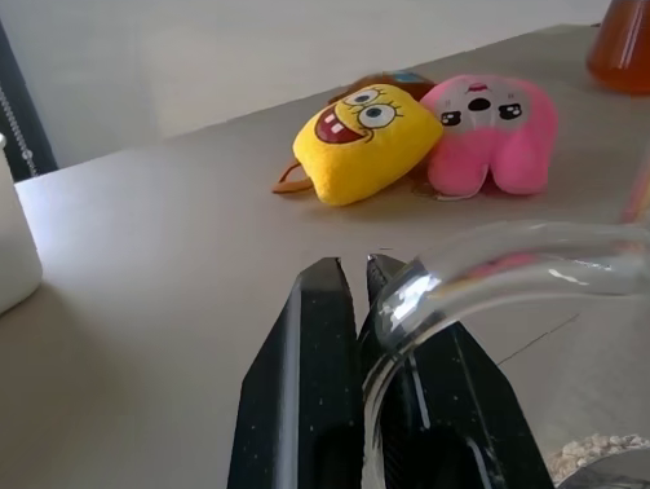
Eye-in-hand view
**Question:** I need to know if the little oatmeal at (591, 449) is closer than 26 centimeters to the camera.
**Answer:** yes

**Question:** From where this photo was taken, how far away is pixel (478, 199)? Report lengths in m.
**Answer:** 0.329 meters

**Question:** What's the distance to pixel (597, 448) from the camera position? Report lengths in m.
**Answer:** 0.169 meters

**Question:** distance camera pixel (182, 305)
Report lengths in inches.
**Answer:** 10.6 inches

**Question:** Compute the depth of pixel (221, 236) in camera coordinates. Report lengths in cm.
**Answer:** 32.3 centimeters

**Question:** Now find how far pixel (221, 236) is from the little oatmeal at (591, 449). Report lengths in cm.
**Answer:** 22.7 centimeters

